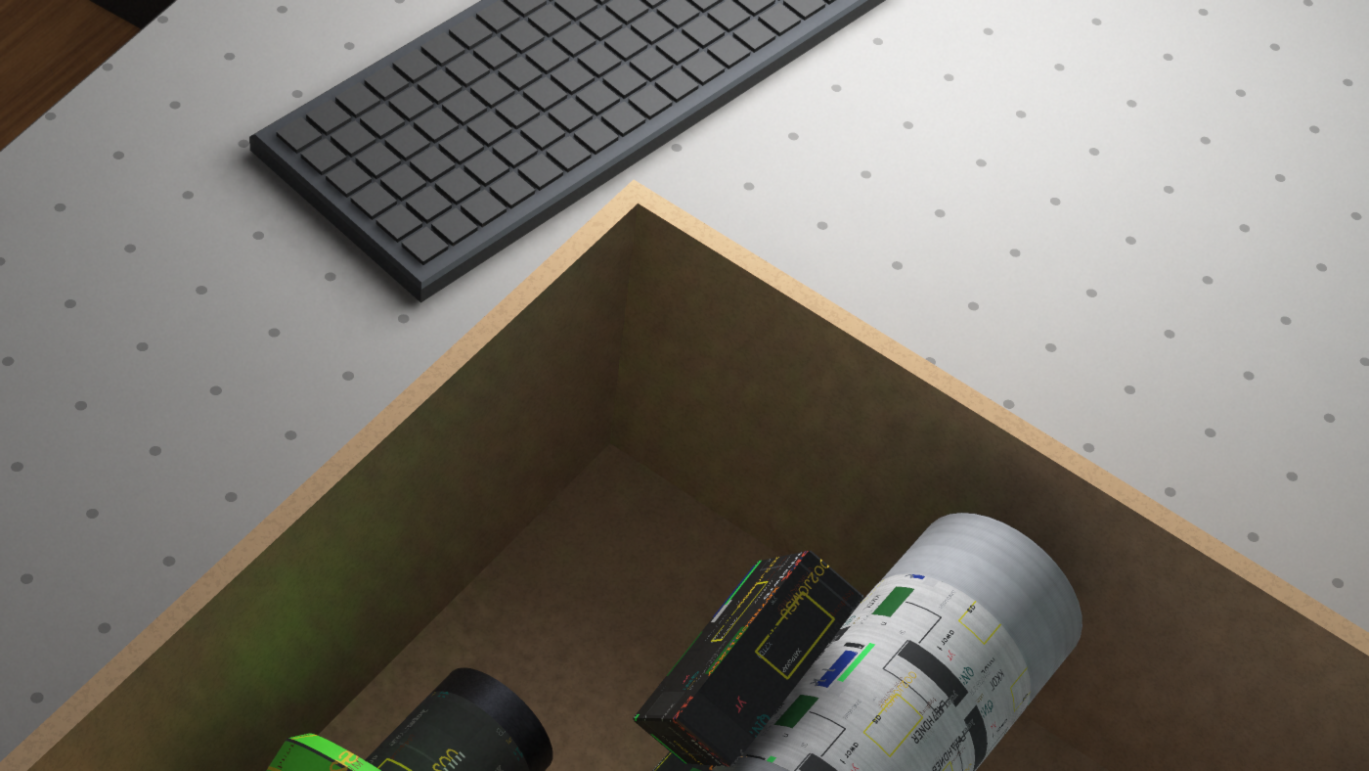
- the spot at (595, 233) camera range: 4 ft
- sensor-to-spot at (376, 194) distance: 4 ft
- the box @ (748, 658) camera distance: 3 ft
